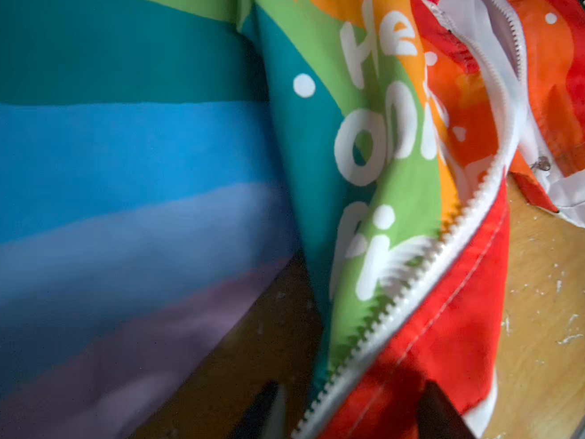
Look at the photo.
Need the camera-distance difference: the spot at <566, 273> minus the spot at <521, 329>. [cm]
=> About 4.1 centimeters further away.
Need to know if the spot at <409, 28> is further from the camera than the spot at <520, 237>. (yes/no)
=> no
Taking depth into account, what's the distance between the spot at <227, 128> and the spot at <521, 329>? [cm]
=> My estimate is 25.4 centimeters.
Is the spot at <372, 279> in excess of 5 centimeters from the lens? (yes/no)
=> yes
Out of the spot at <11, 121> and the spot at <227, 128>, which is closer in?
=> The spot at <11, 121> is the nearer one.
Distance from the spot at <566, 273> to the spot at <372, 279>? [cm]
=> Looks like 29.6 centimeters.
